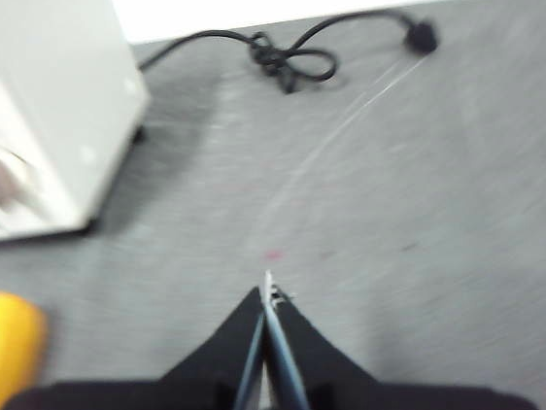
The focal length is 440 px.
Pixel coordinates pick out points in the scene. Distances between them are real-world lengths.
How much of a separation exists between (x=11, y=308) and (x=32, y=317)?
0.01m

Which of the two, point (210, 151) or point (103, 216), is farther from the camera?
point (210, 151)

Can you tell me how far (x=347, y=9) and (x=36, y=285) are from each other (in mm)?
583

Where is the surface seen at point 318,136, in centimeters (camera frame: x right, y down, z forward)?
(4.1, -6.3, 40.4)

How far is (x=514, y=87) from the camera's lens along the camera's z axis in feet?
1.35

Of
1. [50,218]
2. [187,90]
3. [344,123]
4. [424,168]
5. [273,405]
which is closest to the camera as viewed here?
[273,405]

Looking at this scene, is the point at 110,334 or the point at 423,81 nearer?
the point at 110,334

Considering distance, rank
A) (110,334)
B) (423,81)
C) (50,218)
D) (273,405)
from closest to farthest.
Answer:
(273,405), (110,334), (50,218), (423,81)

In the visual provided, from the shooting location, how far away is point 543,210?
0.28m

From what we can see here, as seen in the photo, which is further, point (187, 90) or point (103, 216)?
point (187, 90)

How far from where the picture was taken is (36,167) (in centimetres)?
27.8

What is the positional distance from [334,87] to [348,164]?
0.481 feet

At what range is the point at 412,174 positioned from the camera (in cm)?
33.6

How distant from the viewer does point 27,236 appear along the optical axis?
14.02 inches

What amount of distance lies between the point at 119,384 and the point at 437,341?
0.670 feet

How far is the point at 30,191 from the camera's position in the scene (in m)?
0.29

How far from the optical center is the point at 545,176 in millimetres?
309

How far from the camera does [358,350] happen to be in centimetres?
23.0

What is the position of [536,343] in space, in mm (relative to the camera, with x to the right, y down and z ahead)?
(129, 68, 216)

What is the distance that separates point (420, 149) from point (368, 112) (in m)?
0.08

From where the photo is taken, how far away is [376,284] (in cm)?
26.1

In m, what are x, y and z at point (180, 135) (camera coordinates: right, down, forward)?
(-0.095, -0.071, 0.449)

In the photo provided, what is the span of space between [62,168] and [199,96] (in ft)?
0.83
